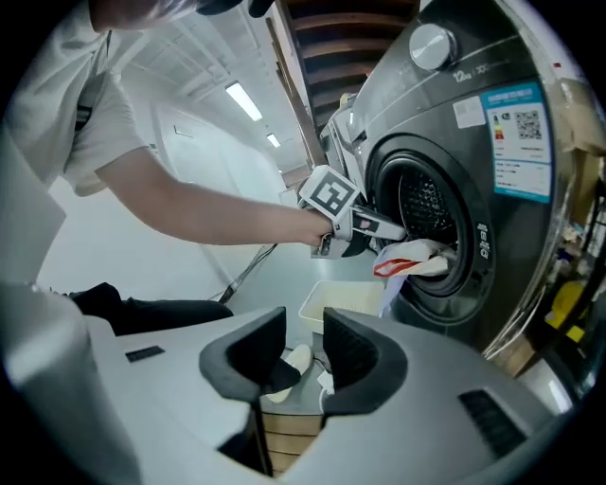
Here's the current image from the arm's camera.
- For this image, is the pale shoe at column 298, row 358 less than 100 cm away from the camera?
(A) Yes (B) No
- (A)
